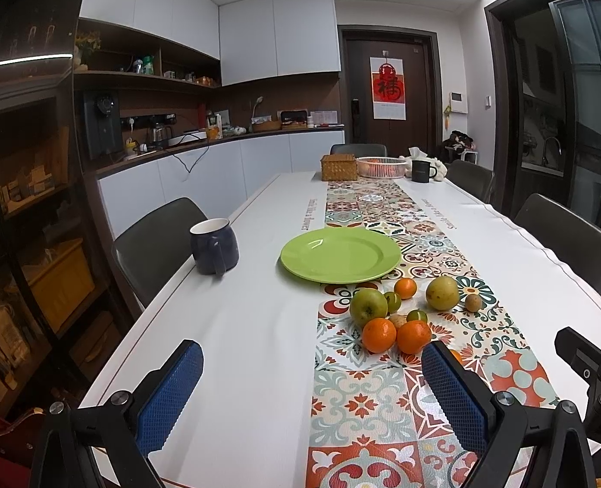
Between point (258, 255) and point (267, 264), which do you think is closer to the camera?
point (267, 264)

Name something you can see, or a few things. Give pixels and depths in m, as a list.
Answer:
- white table (238, 341): 0.319 m
- dark blue mug (214, 246): 0.441 m
- yellow pear (442, 292): 0.311 m
- empty green plate (341, 254): 0.497 m
- green apple (367, 306): 0.305 m

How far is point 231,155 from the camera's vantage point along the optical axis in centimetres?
196.3

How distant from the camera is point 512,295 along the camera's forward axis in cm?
33.3

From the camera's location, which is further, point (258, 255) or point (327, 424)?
point (258, 255)

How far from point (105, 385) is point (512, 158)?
2525 mm

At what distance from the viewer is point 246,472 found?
0.16m

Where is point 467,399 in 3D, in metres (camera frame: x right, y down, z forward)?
(0.051, 0.047, 0.059)

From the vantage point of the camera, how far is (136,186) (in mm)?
973

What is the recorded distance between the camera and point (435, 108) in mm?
2124

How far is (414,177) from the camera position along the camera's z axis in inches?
43.24

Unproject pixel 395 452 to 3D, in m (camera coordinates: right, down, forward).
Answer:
(0.081, 0.179, 0.167)

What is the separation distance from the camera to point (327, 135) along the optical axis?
208.6 centimetres

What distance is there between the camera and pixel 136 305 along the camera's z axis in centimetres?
97.1

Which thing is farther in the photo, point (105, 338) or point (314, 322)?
point (105, 338)

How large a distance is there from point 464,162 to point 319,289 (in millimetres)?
1064

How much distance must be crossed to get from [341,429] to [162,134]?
1909 millimetres

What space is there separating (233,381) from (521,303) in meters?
0.44
